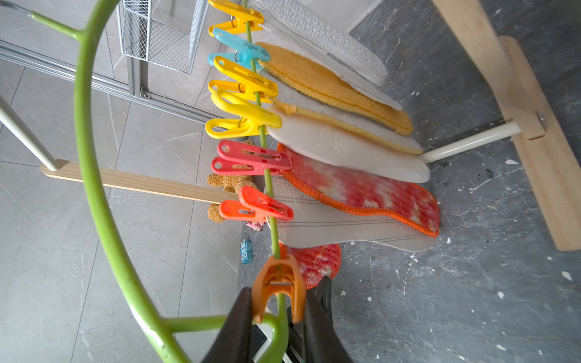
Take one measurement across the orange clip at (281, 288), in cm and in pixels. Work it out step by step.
Physical span ≈ 2.4 cm
Opposite edges: (252, 288), (305, 289)
Apparent span = √((305 - 252)² + (289 - 288)²) = 53 px
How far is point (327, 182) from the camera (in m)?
0.174
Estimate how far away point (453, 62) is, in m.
0.283
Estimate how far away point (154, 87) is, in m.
0.699
